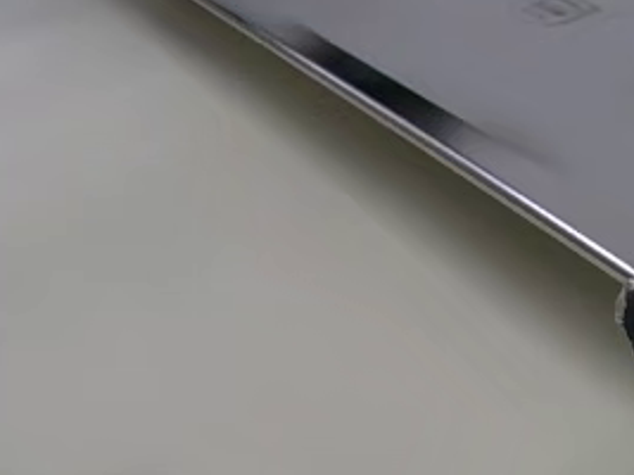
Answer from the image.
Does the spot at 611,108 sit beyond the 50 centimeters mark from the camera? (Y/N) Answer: N
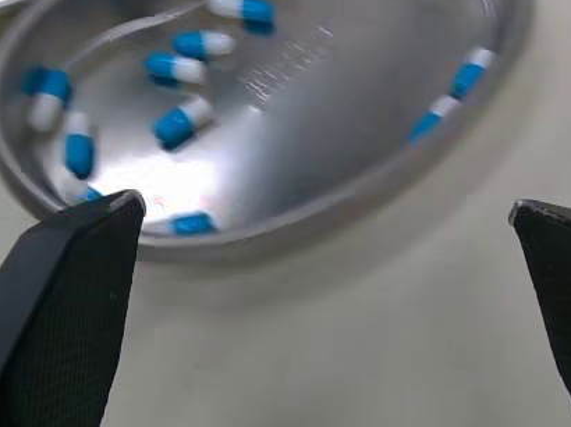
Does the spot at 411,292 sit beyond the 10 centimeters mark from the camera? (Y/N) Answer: Y
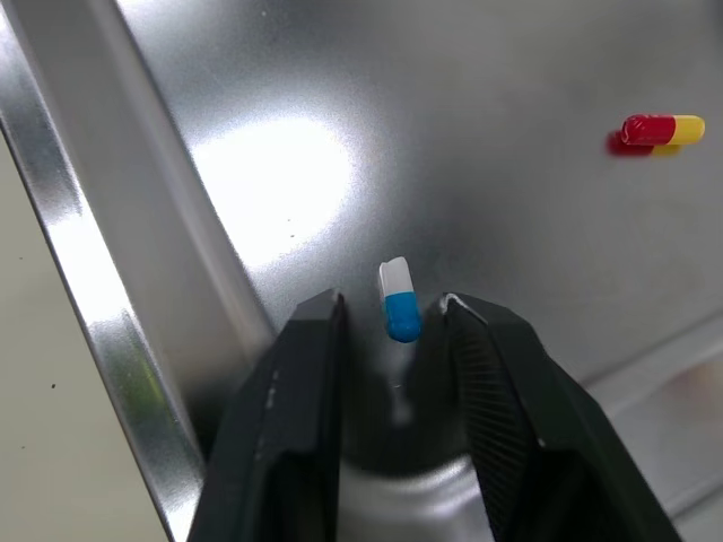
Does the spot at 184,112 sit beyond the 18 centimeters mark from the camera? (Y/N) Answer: N
